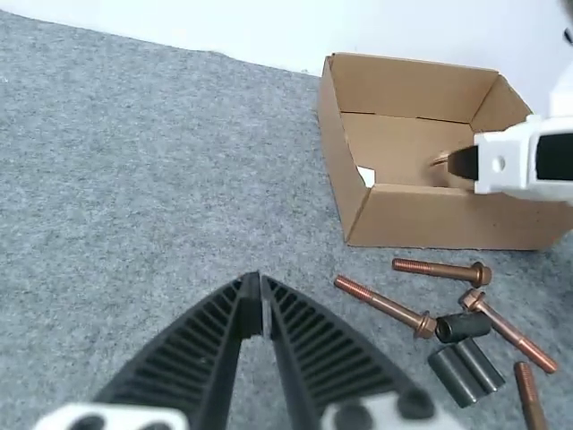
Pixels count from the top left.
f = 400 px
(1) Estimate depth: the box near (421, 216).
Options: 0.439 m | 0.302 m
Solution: 0.302 m
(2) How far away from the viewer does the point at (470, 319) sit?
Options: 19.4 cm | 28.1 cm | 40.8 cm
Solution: 28.1 cm
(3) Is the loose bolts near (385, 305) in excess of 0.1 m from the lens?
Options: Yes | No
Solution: Yes
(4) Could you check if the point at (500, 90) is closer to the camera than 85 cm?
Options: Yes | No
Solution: Yes
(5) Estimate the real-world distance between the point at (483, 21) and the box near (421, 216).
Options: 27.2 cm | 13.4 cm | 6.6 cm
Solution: 27.2 cm
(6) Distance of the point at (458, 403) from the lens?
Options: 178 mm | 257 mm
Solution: 257 mm
